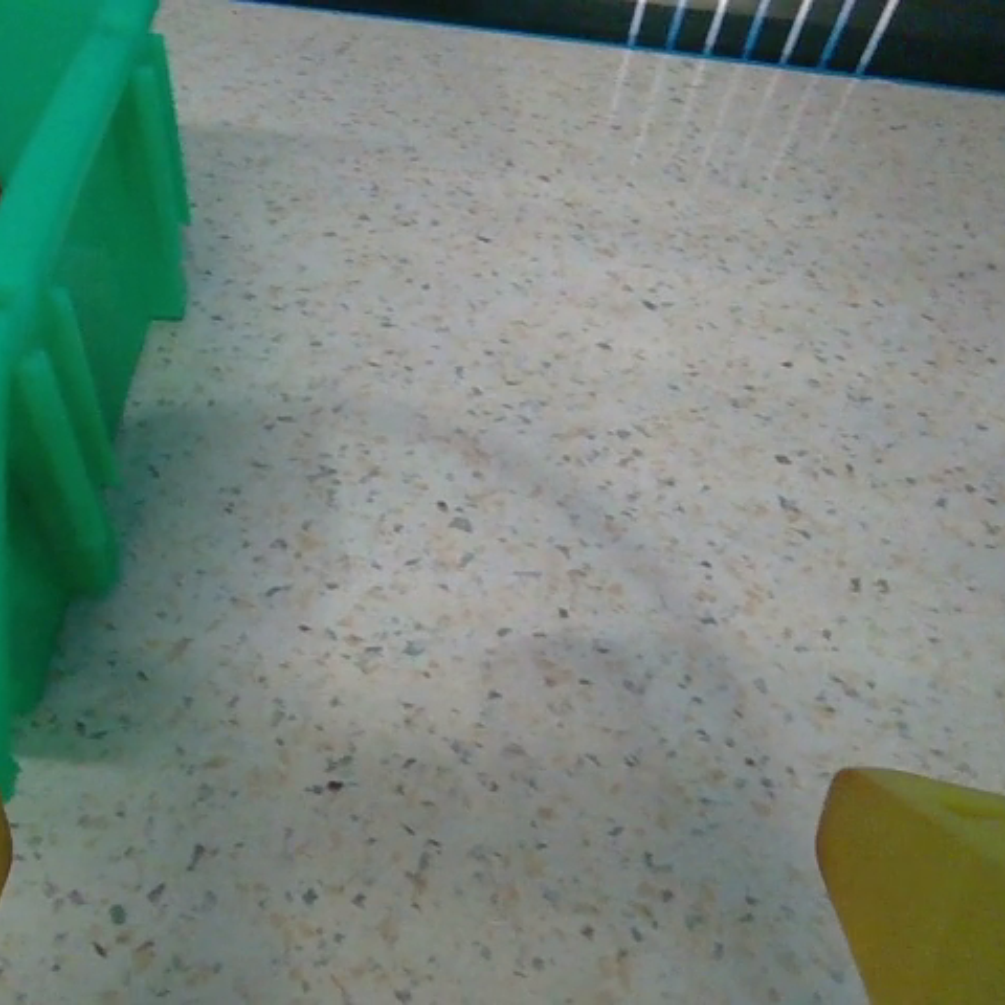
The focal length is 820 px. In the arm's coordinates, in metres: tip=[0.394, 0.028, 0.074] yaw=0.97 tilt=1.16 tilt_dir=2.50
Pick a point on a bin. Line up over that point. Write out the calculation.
Bin: at (42, 419)
Where the gripper would land: (381, 942)
Error right in the picture ≈ -0.058 m
Error up in the picture ≈ 0.060 m
Picture right, in the arm's axes = (cos(yaw), sin(yaw)) = (cos(0.97), sin(0.97)) = (0.565, 0.825)
Picture up, in the arm's axes = (-sin(yaw), cos(yaw)) = (-0.825, 0.565)
Move = error right × picture right + error up × picture up = -0.058 × (0.565, 0.825) + 0.060 × (-0.825, 0.565) = (-0.082, -0.014) m
New position = tip + move = (0.394, 0.028) + (-0.082, -0.014) = (0.312, 0.014) m
Distance to move = √((-0.082)² + (-0.014)²) = 0.083 m
Lined up to begin with (within 0.02 m)? 0.083 ≥ 0.02, so no
